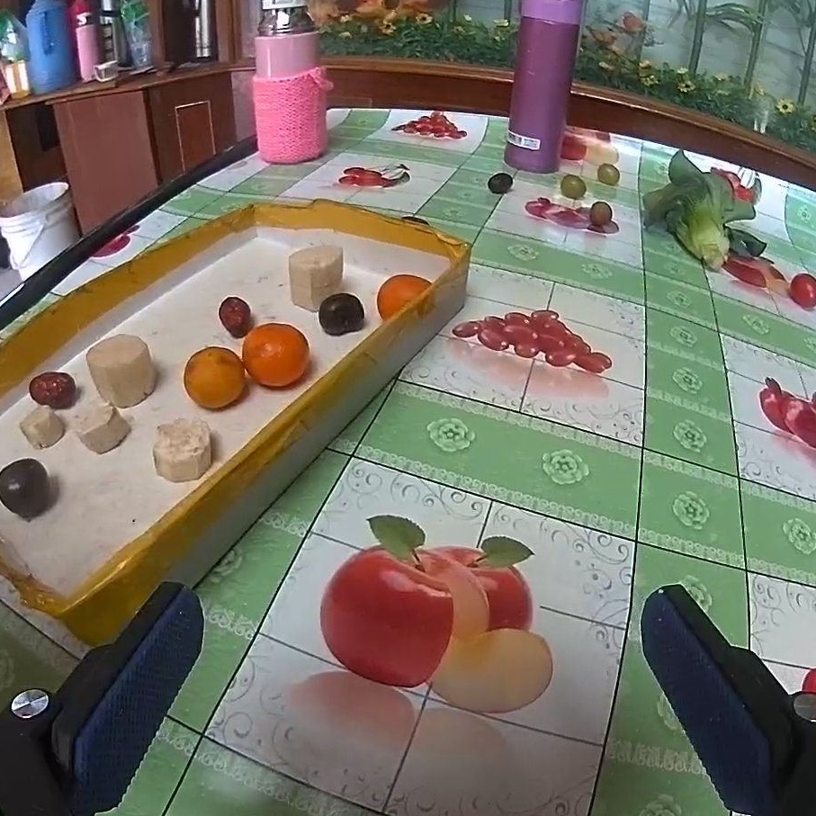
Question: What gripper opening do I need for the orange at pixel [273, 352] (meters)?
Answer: 0.035m

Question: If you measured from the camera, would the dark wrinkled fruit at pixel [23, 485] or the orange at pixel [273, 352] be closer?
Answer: The dark wrinkled fruit

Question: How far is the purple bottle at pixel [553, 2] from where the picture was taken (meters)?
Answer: 0.408m

